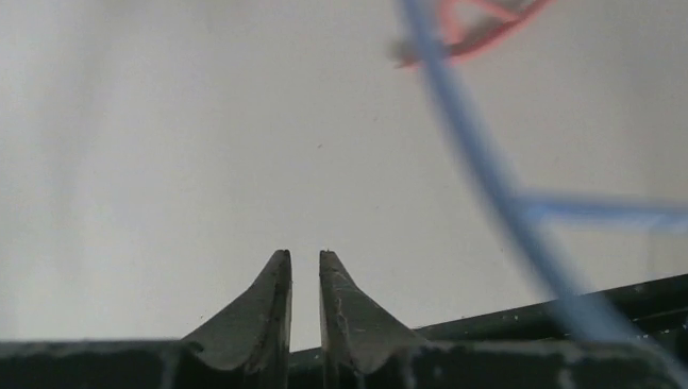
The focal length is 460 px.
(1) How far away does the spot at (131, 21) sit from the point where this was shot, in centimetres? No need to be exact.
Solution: approx. 22 cm
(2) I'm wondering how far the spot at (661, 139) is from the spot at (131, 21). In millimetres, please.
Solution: approx. 370 mm
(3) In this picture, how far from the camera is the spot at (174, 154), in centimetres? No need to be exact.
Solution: approx. 24 cm
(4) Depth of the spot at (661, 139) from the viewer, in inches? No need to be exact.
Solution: approx. 14 in
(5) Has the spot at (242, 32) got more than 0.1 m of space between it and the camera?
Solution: yes
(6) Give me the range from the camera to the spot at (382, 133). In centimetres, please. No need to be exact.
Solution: approx. 28 cm
